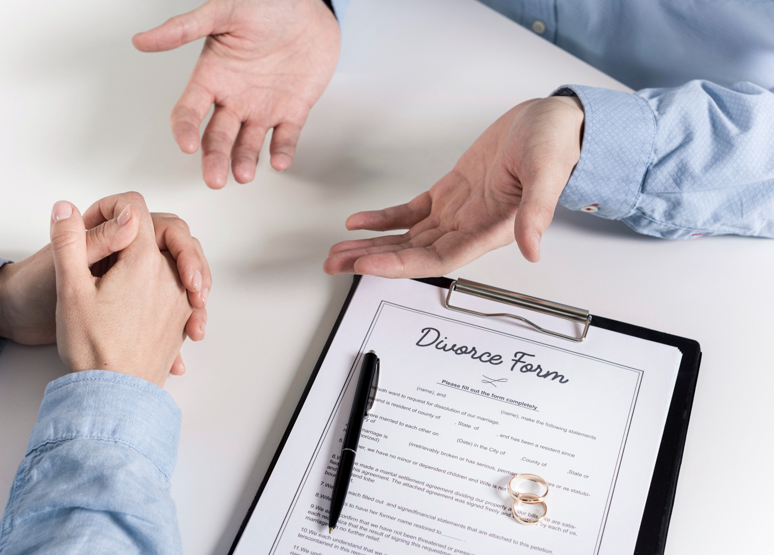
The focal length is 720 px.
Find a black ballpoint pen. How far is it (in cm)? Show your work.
Position in the image: (353, 432)
Edges: (330, 532), (373, 352)
Apparent size = sqrt((373 - 330)^2 + (532 - 352)^2) = 185 px
Actual size ≈ 11.2 cm
Depth = focal length * actual size / apparent size = 720 * 11.2 / 185 = 43.6 cm
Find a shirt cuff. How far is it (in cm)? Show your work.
Position in the image: (110, 415)
Edges: (42, 403), (179, 427)
Apparent size = sqrt((179 - 42)^2 + (427 - 403)^2) = 139 px
Actual size ≈ 8.1 cm
Depth = focal length * actual size / apparent size = 720 * 8.1 / 139 = 42.0 cm
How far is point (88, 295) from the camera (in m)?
0.45
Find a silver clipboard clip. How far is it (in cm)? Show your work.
Position in the image: (523, 304)
Edges: (450, 289), (590, 323)
Apparent size = sqrt((590 - 450)^2 + (323 - 289)^2) = 144 px
Actual size ≈ 9.9 cm
Depth = focal length * actual size / apparent size = 720 * 9.9 / 144 = 49.5 cm
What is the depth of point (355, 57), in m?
0.69
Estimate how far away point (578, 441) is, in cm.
43.7
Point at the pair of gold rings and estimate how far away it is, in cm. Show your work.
Position in the image: (527, 499)
Edges: (521, 474), (532, 524)
Apparent size = sqrt((532 - 521)^2 + (524 - 474)^2) = 51 px
Actual size ≈ 3.0 cm
Depth = focal length * actual size / apparent size = 720 * 3.0 / 51 = 42.4 cm
